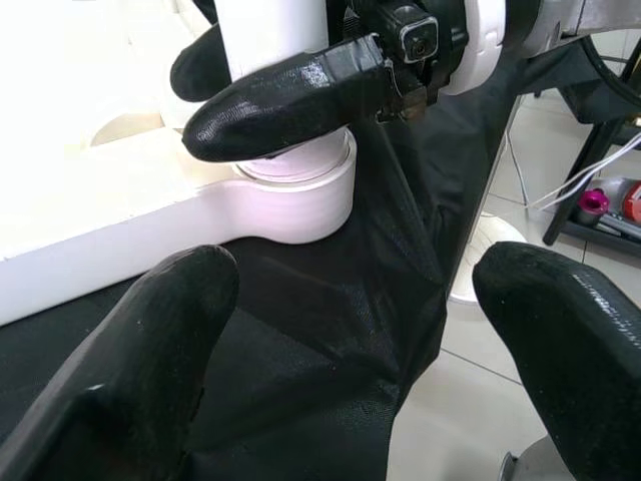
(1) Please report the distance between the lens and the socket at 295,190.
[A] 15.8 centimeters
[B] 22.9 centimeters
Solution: A
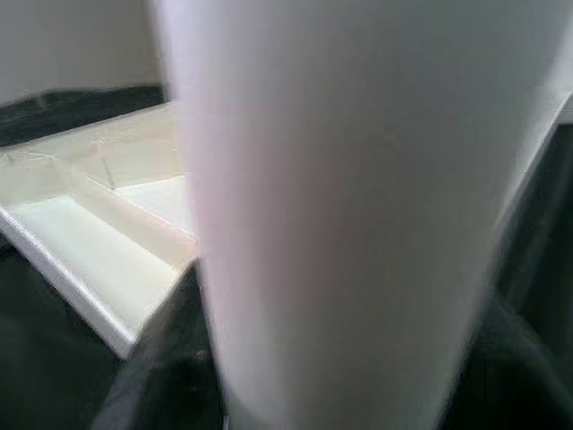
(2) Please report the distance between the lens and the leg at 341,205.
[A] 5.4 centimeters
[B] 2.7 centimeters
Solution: A
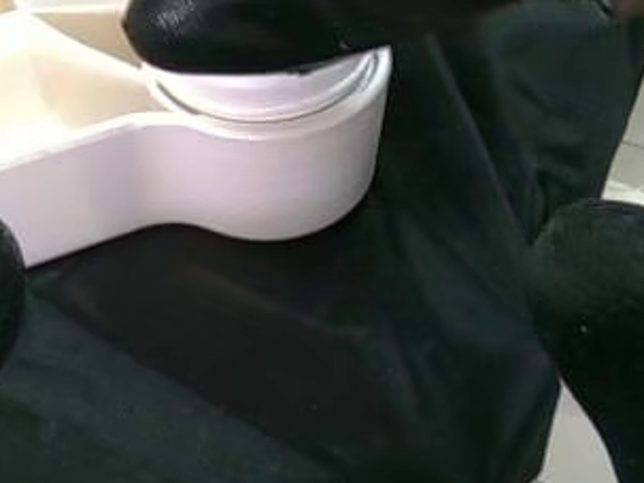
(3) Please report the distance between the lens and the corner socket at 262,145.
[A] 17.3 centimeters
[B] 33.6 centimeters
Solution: A
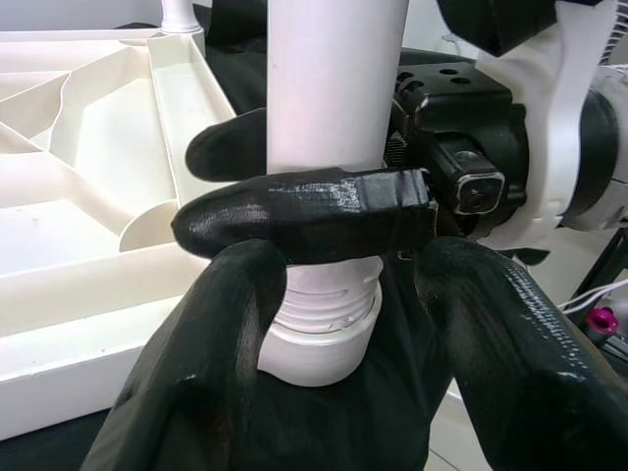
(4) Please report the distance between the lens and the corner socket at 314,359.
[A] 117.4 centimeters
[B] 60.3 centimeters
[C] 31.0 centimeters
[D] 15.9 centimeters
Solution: D
